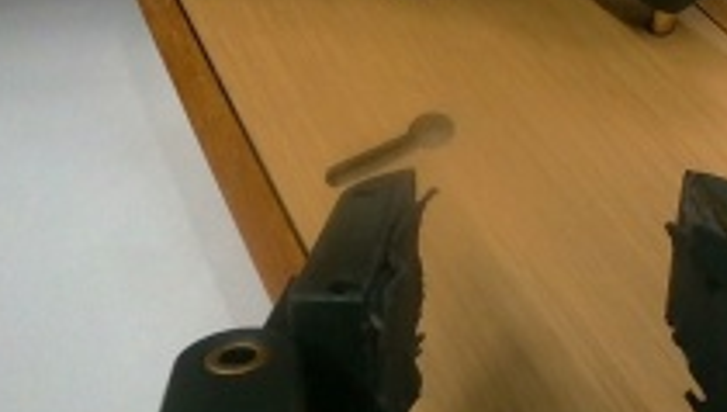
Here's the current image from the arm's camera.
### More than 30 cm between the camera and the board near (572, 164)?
No

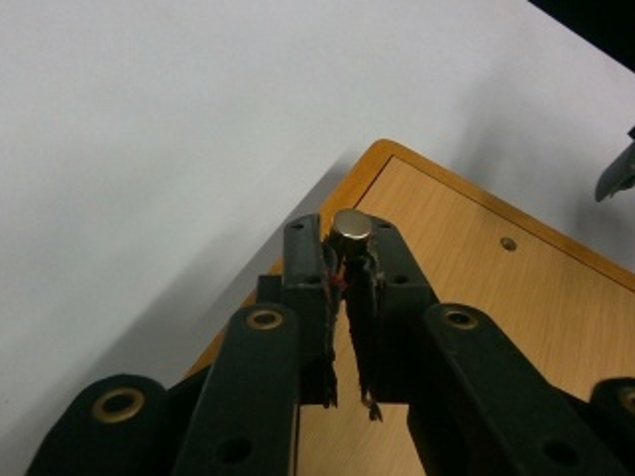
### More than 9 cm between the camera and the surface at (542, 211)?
Yes

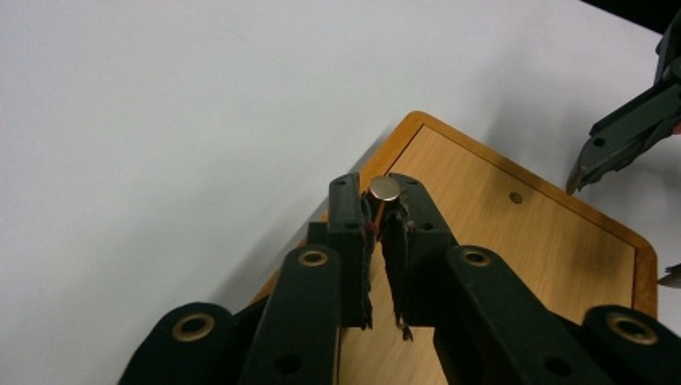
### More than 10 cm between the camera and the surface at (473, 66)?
Yes

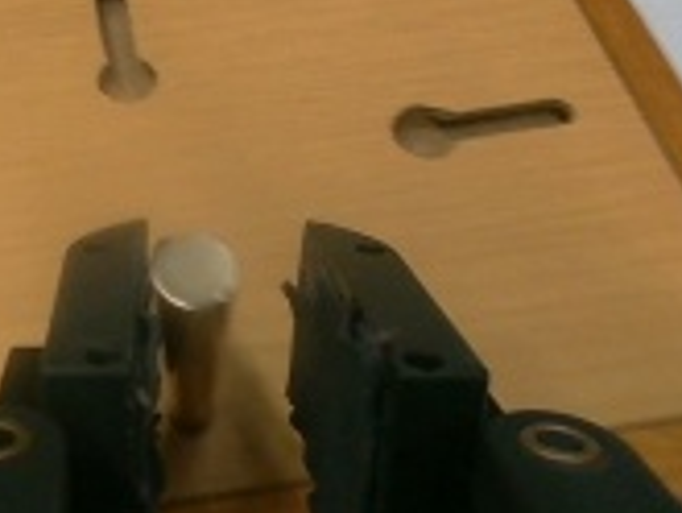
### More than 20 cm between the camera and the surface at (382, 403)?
No

